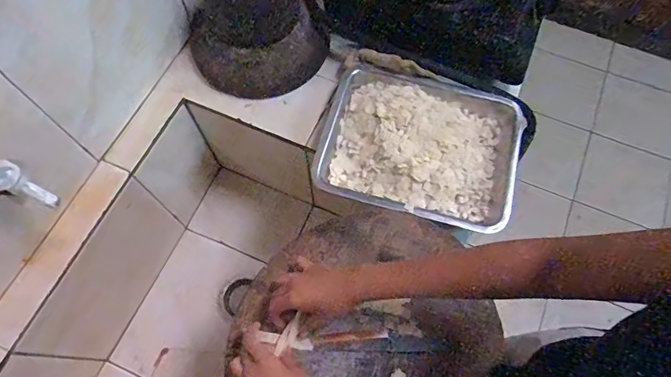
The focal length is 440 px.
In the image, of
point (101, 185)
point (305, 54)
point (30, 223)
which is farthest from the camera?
point (305, 54)

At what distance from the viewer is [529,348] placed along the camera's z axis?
54.6cm

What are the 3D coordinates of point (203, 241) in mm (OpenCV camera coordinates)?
(-289, 116, 973)

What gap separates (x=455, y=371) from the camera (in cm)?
54.4

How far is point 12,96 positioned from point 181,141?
365 mm

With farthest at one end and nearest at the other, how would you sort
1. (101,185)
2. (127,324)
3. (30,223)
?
(127,324), (101,185), (30,223)

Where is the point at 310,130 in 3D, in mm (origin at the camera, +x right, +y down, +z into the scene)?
(-42, -98, 756)

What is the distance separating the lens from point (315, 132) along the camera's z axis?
734 millimetres

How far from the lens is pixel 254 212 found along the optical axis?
100.4 centimetres

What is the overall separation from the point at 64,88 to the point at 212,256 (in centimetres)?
48.1

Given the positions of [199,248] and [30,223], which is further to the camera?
[199,248]

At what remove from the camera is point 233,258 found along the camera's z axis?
3.250 feet

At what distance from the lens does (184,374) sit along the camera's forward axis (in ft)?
2.841

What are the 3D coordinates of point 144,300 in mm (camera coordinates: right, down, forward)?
(-395, 231, 916)

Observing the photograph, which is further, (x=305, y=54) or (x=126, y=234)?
(x=126, y=234)

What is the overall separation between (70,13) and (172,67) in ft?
0.674

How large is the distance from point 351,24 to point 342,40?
3.2 cm

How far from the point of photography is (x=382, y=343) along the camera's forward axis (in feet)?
1.863

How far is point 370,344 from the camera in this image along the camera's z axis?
56.9 centimetres

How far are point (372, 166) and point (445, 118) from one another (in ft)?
0.459

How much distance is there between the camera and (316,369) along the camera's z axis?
56.0cm

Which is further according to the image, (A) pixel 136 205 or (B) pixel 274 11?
(A) pixel 136 205

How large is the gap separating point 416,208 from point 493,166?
16.1 cm
